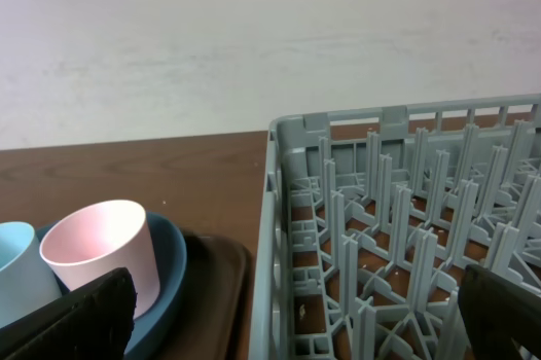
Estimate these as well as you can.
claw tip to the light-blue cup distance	24 centimetres
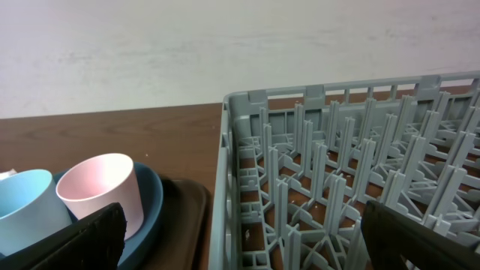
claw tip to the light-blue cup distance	24 centimetres
